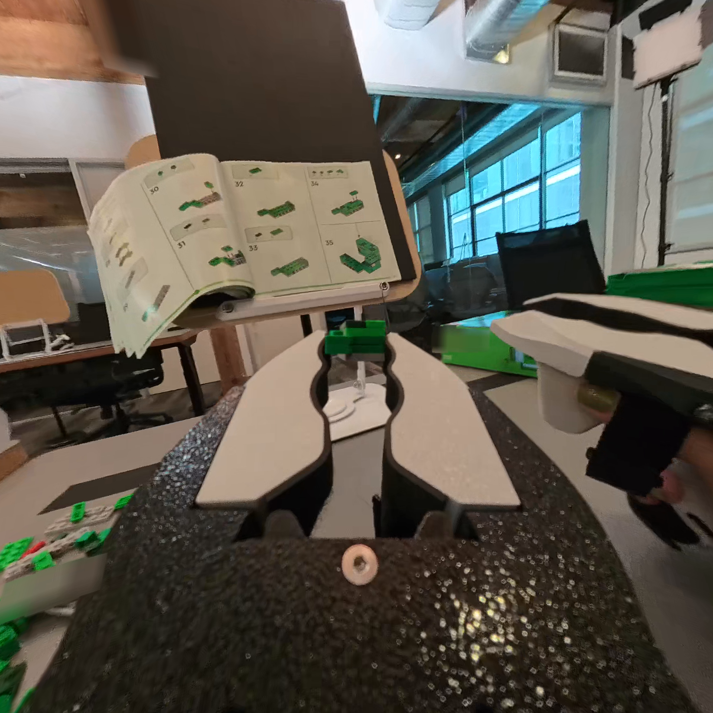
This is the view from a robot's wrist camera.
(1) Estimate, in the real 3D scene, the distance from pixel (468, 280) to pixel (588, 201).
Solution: 1.663m
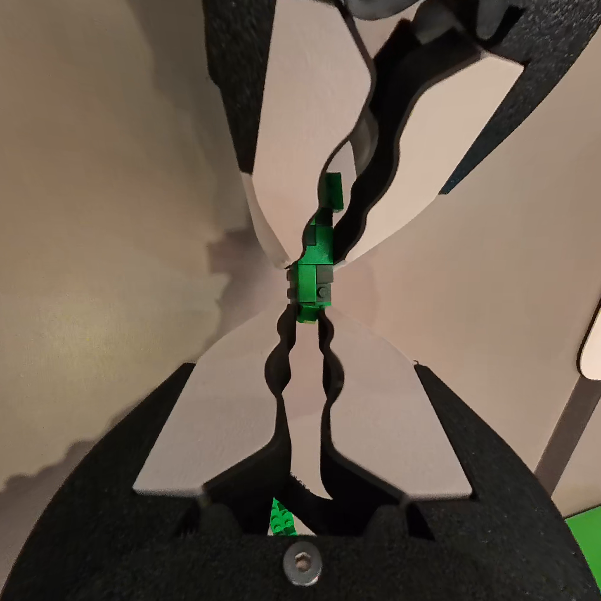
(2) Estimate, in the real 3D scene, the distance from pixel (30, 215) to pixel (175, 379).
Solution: 0.125m
